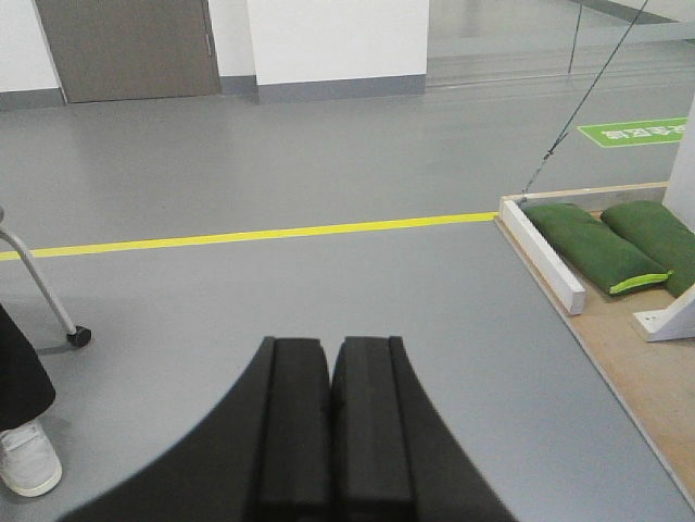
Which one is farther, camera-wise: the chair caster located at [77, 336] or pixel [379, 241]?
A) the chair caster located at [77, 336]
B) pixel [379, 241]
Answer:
B
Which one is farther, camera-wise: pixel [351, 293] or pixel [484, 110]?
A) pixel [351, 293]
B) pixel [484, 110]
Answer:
B
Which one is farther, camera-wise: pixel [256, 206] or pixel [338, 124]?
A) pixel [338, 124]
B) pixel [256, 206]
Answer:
A
